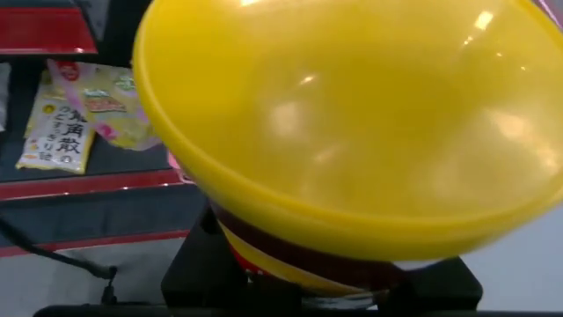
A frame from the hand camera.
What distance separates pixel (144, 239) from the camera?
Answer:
Around 1.008 metres.
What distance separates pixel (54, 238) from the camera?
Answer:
Around 0.951 metres.
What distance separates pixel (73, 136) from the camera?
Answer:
Around 0.640 metres.
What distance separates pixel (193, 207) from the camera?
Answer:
Around 1.028 metres.
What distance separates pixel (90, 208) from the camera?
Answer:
Around 0.995 metres.
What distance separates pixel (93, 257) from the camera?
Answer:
Around 1.021 metres.
